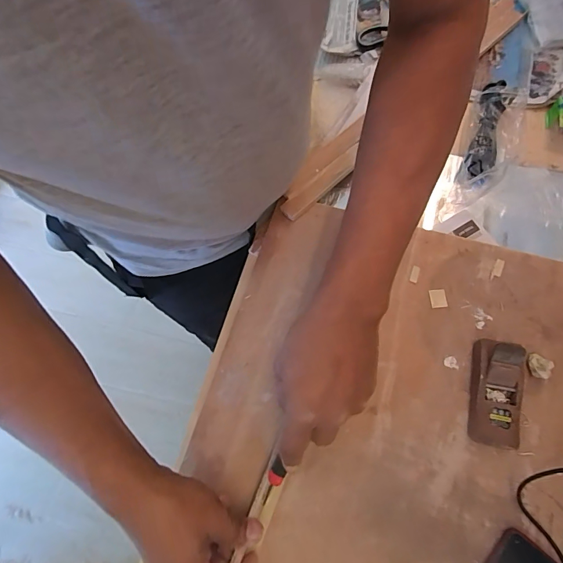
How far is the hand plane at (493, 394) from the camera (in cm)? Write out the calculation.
Edges: (501, 341), (492, 446)
Actual size ≈ 10.9 cm
Size in pixels = √((501 − 492)² + (446 − 341)²) = 105 px
Focal length ≈ 380 px
Depth = focal length × actual size ÷ size in pixels = 380 × 10.9 ÷ 105 = 39.4 cm
